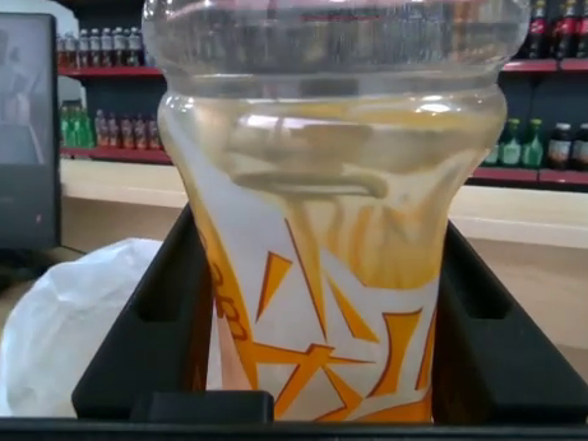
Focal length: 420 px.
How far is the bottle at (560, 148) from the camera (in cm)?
158.4
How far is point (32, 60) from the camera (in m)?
0.50
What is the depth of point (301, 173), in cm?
7.6
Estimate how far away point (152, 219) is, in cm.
59.6
